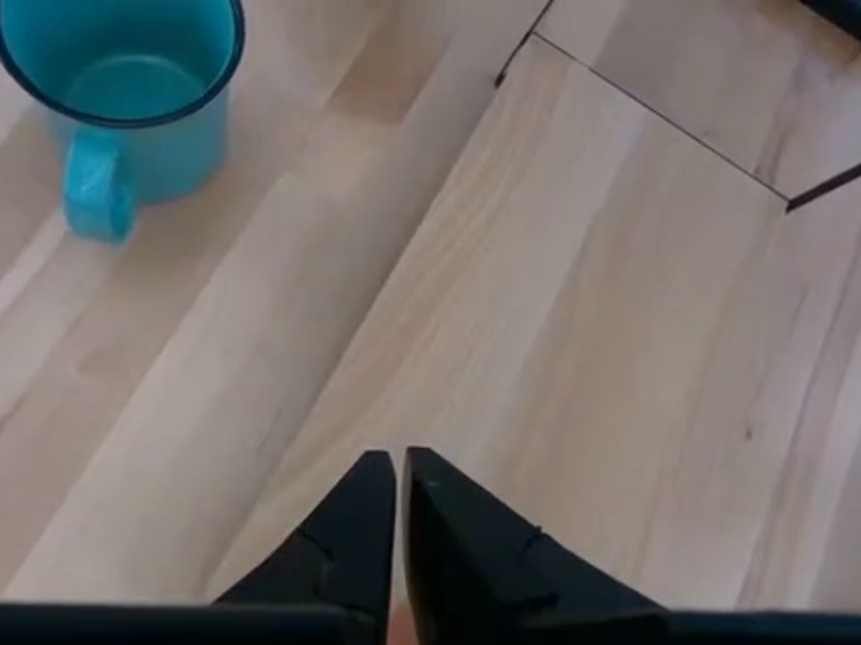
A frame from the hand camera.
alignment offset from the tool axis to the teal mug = left by 138 mm, up by 95 mm
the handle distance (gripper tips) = 252 mm
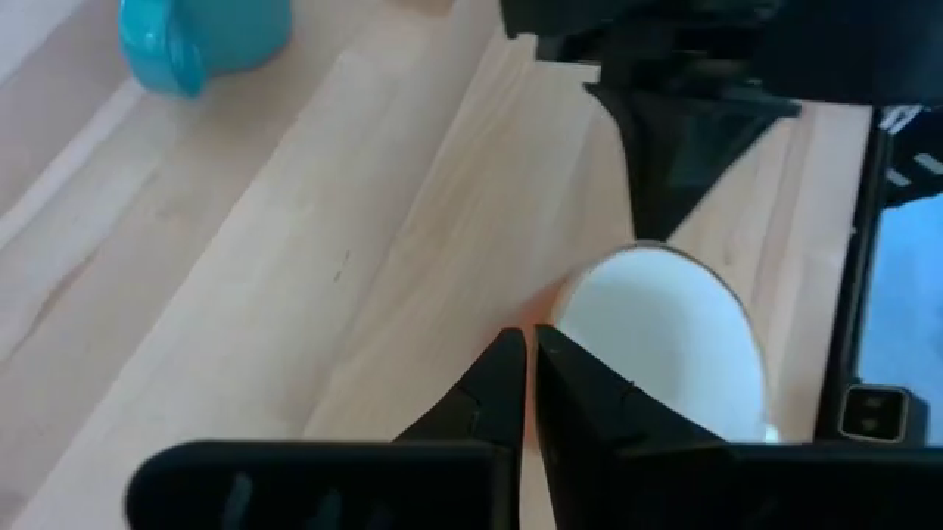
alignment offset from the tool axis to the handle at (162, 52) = left by 168 mm, up by 78 mm
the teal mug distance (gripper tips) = 264 mm
